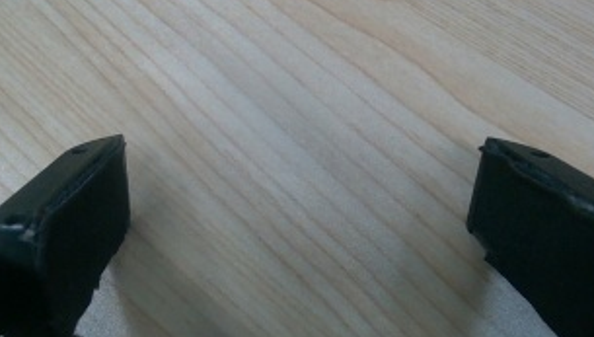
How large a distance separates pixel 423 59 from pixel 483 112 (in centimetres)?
2.2

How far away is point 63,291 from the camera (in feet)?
0.208

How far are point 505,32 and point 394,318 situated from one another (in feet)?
0.306

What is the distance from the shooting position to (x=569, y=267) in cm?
6.9

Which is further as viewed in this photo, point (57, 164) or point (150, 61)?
point (150, 61)

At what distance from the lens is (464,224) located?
0.107 meters

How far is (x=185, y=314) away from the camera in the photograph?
0.093 meters

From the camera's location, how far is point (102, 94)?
0.113m

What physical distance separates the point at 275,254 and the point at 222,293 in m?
0.015

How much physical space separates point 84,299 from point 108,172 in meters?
0.022

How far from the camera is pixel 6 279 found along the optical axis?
0.190 feet

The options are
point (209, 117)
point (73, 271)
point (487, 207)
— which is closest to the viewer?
point (73, 271)

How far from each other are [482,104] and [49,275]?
11.2 centimetres

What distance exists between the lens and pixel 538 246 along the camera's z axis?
0.247ft

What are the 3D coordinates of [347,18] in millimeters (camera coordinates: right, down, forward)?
(16, -47, 131)

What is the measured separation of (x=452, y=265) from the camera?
103mm

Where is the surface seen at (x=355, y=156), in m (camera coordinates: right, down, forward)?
(0.015, -0.003, 0.112)

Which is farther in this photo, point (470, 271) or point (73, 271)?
point (470, 271)

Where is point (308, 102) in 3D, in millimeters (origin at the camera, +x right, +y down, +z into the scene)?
(3, -18, 117)

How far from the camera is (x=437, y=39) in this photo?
0.426 ft

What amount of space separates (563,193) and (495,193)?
1.5cm

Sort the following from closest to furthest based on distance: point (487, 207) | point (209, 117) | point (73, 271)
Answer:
point (73, 271) < point (487, 207) < point (209, 117)

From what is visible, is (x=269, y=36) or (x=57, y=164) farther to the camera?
(x=269, y=36)
